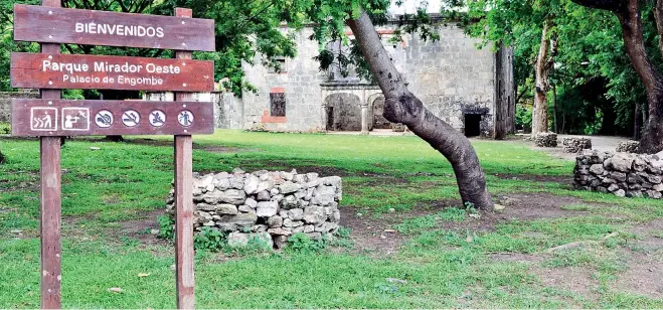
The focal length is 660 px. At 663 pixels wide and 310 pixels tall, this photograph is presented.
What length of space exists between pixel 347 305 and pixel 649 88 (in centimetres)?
1172

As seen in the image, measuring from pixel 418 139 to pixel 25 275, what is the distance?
86.0 ft

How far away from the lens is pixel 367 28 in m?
9.98

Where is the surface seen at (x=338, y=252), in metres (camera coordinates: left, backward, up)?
(-0.08, -7.70, -1.13)

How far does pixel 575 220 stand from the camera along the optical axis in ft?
31.8

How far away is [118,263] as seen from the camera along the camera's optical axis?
6.92m

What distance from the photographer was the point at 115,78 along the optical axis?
15.9 feet

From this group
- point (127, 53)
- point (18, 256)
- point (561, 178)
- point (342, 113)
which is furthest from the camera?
point (342, 113)

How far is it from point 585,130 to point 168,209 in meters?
41.0

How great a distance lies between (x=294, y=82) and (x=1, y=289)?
30879mm

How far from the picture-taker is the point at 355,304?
557cm

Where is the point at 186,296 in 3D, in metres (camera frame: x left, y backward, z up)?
(1.10, -5.02, -1.07)

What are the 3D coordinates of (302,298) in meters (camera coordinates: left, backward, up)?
(0.25, -5.72, -1.24)

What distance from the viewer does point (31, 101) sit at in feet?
15.0

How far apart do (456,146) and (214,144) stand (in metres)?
16.5

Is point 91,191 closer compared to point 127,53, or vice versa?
point 91,191

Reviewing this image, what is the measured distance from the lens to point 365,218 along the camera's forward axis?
9906 millimetres

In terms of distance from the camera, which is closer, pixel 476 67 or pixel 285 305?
pixel 285 305

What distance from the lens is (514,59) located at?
1740 inches

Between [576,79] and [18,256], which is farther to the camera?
[576,79]

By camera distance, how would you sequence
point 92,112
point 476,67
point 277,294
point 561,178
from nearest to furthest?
point 92,112 → point 277,294 → point 561,178 → point 476,67

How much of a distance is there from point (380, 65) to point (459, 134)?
66.8 inches

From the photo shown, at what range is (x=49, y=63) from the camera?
464cm
